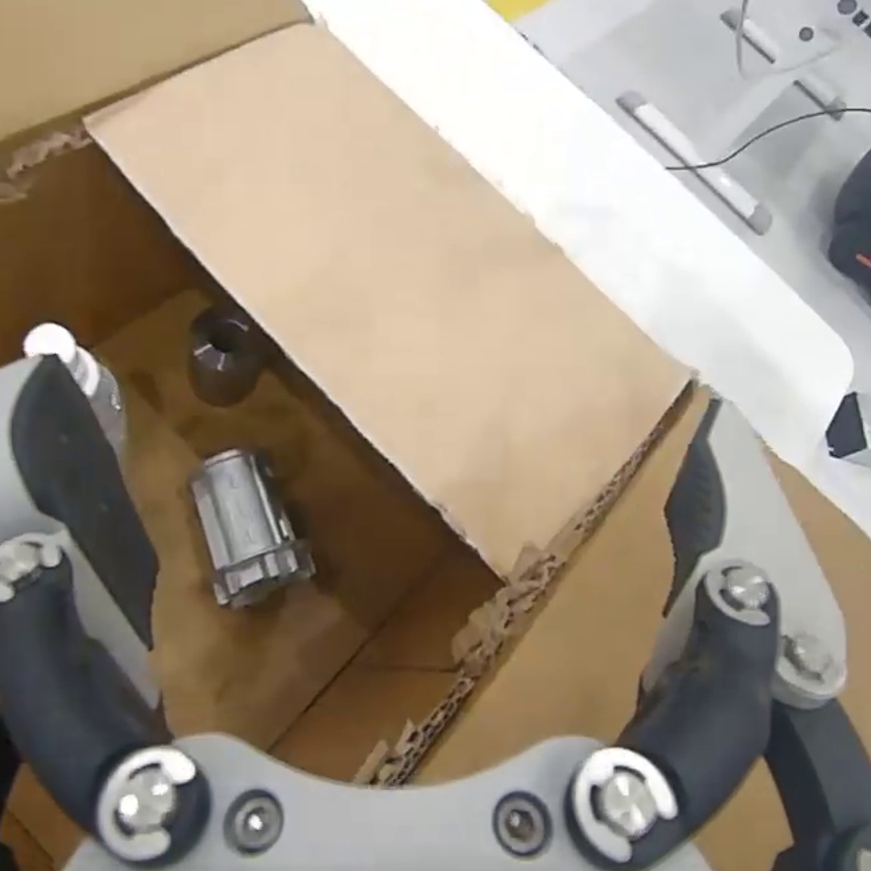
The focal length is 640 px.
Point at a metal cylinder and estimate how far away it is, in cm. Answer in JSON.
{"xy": [258, 552], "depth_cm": 28.7}
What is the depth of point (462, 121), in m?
0.52
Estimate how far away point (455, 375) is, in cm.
23.4
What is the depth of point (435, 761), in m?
0.17
